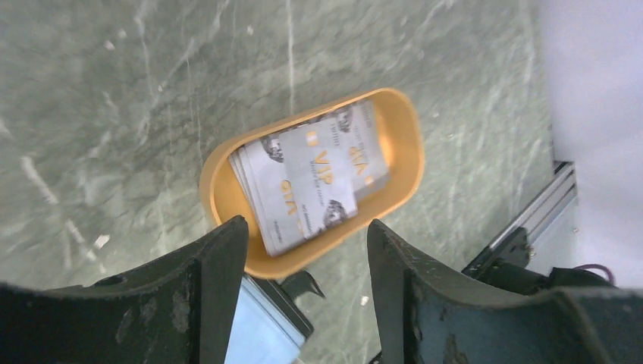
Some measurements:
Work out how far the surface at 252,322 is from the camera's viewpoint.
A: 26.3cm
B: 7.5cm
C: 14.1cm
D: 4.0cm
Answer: A
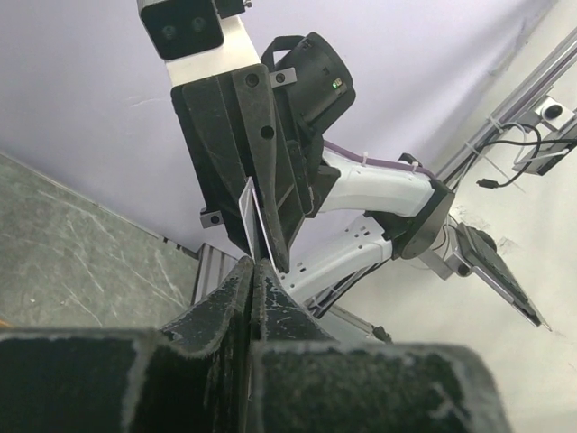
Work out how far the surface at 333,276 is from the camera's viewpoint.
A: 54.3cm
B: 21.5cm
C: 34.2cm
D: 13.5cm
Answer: A
